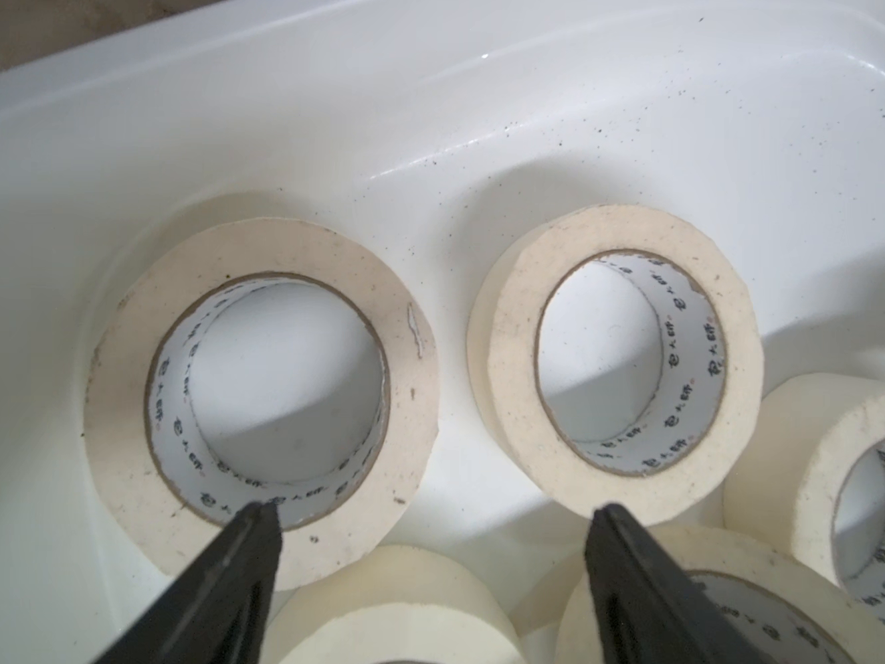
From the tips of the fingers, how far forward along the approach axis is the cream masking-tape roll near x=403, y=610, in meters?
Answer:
0.024 meters
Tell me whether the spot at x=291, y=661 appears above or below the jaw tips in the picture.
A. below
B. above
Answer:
A. below
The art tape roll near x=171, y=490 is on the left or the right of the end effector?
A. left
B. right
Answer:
A. left
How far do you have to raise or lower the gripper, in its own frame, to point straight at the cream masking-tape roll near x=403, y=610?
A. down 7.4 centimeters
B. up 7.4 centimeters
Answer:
A. down 7.4 centimeters
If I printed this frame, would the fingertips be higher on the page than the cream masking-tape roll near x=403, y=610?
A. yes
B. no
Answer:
A. yes
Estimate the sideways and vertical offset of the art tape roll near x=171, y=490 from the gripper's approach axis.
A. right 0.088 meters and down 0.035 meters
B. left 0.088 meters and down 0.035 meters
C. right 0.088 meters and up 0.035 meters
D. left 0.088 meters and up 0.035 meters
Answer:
B. left 0.088 meters and down 0.035 meters
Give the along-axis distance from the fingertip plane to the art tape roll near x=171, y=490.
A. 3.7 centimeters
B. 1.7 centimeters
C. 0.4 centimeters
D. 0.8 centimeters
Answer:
A. 3.7 centimeters
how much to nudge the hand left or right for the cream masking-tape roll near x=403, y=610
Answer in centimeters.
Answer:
left 1.4 centimeters
